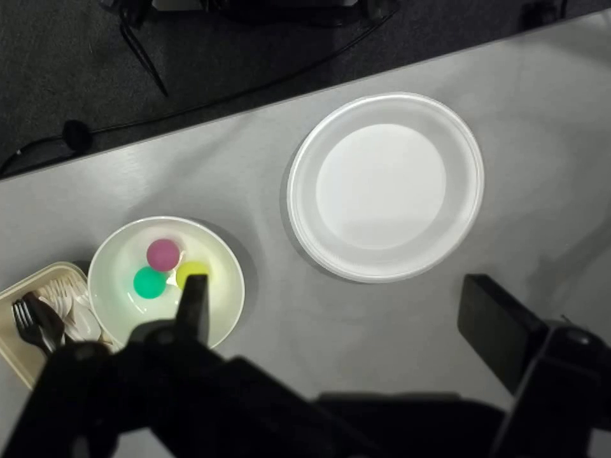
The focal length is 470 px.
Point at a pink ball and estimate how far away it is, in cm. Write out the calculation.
Location: (163, 255)
Endpoints: (146, 255), (181, 255)
Size in the image = 181 - 146 = 35 px
Physical size ≈ 4.0 cm
Depth = focal length · physical size / size in the image = 470 · 4.0 / 35 = 53.7 cm
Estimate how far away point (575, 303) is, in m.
0.597
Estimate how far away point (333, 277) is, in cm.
59.9
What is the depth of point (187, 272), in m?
0.562
